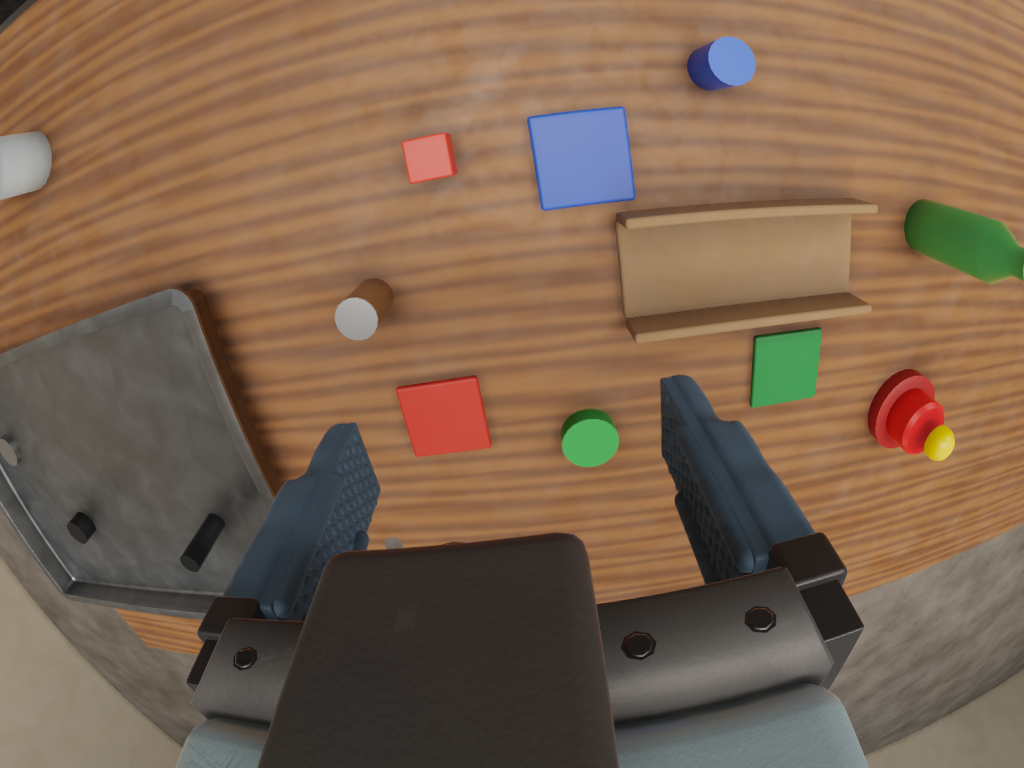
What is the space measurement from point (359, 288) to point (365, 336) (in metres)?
0.043

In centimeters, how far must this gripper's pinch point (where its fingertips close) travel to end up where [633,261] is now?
30.3

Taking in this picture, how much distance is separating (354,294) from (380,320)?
0.098 feet

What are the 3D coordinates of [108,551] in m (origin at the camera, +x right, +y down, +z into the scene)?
(-0.661, 0.274, 0.610)

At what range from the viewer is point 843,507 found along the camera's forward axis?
56.0 centimetres

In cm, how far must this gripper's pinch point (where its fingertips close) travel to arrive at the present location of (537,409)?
33.3

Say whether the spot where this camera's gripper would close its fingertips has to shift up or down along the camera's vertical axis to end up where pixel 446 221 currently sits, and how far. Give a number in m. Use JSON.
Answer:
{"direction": "up", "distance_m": 0.154}

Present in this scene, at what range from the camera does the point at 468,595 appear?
4.8cm

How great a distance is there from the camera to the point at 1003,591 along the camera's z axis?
7.177 feet

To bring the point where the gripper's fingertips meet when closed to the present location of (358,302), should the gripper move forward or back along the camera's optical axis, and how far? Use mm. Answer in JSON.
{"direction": "forward", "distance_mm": 220}

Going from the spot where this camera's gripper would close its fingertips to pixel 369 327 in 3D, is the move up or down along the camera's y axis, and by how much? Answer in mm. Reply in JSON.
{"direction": "up", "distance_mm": 62}

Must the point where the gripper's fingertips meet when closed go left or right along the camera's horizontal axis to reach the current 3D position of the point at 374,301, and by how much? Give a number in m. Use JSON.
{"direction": "left", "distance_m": 0.109}

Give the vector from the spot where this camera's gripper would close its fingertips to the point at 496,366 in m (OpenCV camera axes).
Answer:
(-0.014, -0.033, 0.311)

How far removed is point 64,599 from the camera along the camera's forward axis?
2.122 meters

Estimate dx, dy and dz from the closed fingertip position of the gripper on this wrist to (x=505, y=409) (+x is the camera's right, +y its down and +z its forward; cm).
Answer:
(-0.6, 0.8, 33.2)

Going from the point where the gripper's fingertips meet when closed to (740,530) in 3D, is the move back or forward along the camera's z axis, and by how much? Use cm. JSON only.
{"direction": "back", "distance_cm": 6.9}

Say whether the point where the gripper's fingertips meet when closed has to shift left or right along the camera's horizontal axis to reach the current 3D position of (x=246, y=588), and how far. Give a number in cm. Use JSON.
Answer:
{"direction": "left", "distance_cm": 5.7}

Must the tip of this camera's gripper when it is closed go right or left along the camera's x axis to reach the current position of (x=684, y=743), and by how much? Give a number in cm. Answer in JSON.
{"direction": "right", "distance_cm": 2.0}

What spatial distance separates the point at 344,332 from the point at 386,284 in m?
0.066

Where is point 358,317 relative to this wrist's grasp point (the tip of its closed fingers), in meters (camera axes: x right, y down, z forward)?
(-0.121, -0.069, 0.226)
